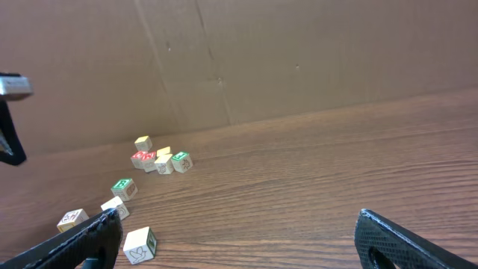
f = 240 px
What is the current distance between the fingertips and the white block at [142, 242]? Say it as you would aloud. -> Twenty-seven centimetres.
